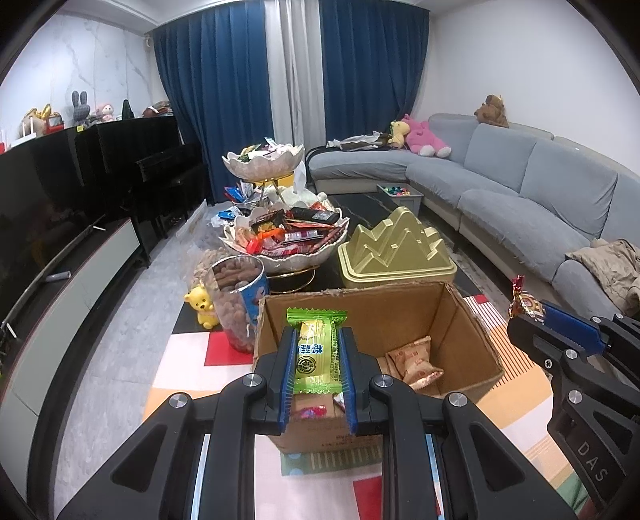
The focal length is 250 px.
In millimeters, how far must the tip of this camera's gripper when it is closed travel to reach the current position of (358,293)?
167

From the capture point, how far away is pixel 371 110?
2.231 m

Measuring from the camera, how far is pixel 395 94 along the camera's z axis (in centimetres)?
210.1

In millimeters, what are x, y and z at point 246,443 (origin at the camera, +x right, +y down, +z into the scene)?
(-19, 47, 54)

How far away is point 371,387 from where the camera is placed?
0.077 m

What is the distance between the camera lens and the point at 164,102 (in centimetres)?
176.7

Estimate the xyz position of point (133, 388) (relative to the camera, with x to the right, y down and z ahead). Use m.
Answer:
(-0.762, 0.480, 0.720)

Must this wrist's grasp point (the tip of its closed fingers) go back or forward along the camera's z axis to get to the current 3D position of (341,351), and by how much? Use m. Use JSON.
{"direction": "back", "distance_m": 0.028}

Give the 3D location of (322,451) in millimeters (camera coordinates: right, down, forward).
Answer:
(6, 228, 251)

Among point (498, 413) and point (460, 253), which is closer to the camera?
point (498, 413)

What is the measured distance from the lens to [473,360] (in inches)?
8.92

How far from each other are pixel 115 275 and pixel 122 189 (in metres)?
0.574

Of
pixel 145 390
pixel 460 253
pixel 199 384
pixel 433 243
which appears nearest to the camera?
pixel 199 384

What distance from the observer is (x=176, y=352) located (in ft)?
1.304

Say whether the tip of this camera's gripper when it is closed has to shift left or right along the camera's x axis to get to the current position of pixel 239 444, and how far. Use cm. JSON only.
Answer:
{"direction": "left", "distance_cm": 2.0}

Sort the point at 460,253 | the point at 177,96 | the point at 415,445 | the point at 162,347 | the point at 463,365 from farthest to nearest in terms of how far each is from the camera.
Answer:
1. the point at 177,96
2. the point at 460,253
3. the point at 162,347
4. the point at 463,365
5. the point at 415,445

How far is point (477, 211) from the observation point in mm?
1010

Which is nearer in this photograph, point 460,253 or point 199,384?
point 199,384

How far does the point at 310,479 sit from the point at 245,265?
1.107ft

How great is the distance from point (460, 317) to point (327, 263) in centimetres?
39.1

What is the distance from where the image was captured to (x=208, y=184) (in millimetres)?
2358

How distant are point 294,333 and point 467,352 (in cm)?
23.6

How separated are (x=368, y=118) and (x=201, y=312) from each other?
8.754ft

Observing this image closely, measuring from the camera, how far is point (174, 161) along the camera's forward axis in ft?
5.382

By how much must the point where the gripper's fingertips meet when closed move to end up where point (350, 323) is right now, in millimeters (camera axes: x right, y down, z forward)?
(44, 32, 184)

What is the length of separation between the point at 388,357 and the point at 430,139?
7.550 feet

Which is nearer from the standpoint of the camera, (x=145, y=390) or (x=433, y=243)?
(x=433, y=243)
